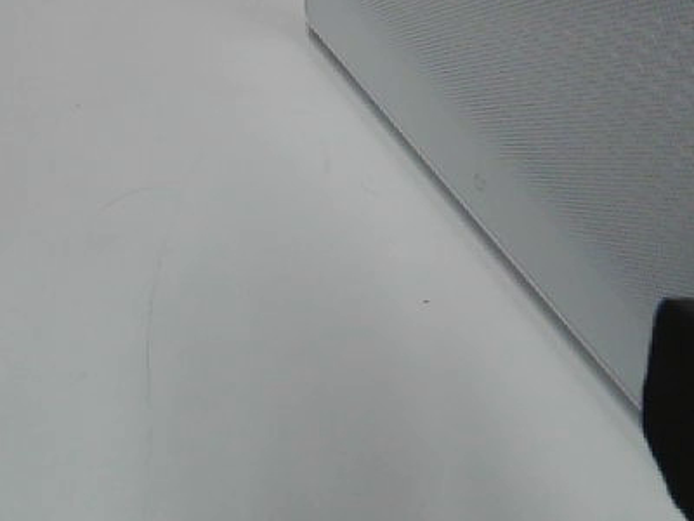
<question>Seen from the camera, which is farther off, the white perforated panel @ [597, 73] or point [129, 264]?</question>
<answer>Point [129, 264]</answer>
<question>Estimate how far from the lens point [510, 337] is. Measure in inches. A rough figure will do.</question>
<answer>16 inches</answer>
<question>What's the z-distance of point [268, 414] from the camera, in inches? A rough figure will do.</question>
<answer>15 inches</answer>
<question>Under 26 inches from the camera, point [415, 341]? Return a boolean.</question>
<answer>True</answer>
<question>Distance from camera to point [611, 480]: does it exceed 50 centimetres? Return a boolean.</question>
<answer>False</answer>
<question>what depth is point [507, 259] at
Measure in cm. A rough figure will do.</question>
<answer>43 centimetres</answer>
